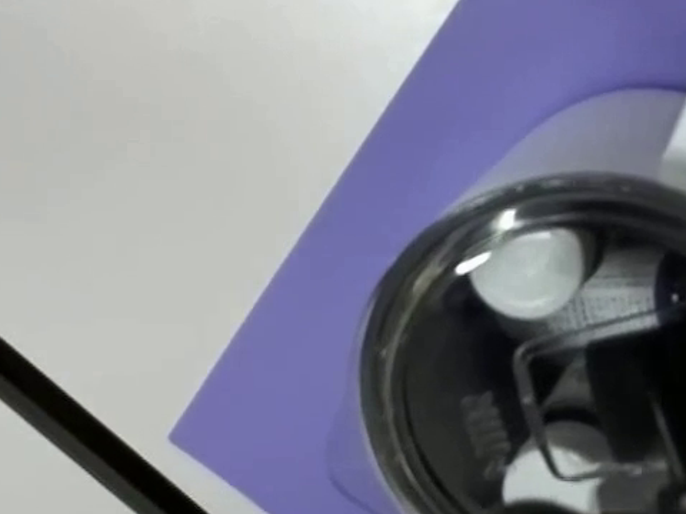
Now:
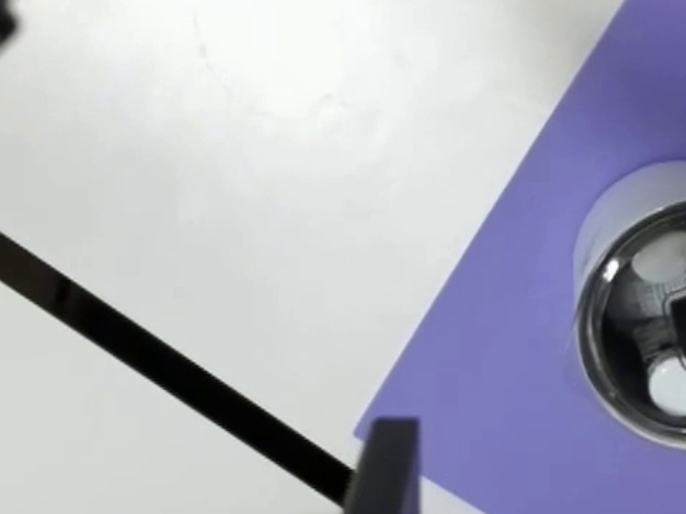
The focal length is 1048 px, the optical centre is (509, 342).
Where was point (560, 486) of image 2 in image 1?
out of view
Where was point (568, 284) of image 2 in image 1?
hidden
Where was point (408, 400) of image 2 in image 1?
[241, 404]
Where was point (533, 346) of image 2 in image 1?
hidden
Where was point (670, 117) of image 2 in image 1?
[645, 17]
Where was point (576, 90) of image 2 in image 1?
out of view
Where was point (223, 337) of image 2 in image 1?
out of view
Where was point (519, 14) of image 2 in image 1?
out of view
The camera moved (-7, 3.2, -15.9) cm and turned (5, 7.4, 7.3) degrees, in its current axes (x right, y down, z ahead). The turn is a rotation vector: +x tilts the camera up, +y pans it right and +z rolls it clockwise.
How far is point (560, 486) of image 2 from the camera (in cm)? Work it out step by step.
Same point in image 1: out of view, so can't triangulate
Estimated depth ≈ 46.3 cm
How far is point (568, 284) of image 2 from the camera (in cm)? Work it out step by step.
Same point in image 1: hidden, so can't triangulate
Estimated depth ≈ 43.6 cm
